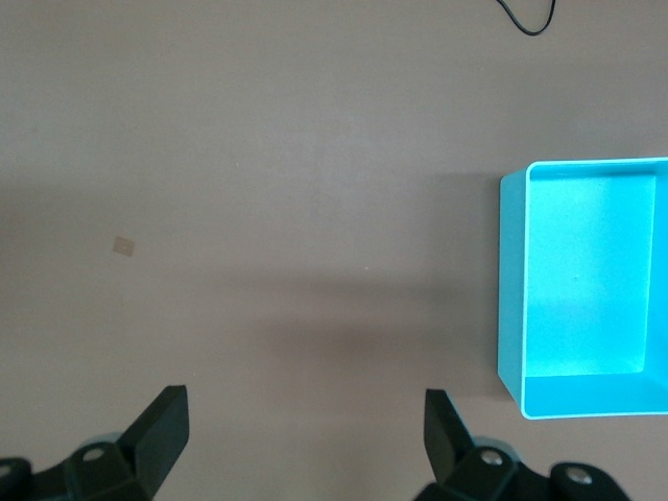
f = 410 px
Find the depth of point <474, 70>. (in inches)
21.9

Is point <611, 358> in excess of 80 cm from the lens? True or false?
False.

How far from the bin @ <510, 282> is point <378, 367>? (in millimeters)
227

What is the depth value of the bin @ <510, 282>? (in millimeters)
539

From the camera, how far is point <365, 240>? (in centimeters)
58.4

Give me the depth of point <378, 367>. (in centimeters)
60.6

